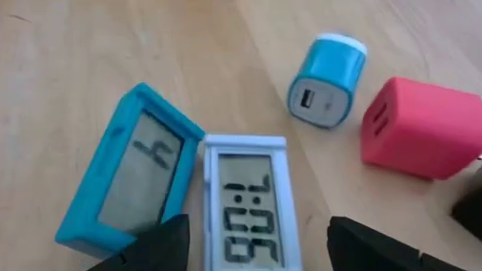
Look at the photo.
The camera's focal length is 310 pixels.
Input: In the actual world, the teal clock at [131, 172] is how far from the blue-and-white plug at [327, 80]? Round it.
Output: ~9 centimeters
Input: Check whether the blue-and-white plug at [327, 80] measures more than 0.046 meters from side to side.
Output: no
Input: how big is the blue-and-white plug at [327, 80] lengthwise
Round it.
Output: Best guess, 4 centimeters.
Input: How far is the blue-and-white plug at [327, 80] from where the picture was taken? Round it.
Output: 13 centimeters, roughly.
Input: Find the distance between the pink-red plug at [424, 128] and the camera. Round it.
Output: Around 12 centimeters.
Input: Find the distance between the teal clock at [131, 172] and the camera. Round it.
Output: Roughly 11 centimeters.
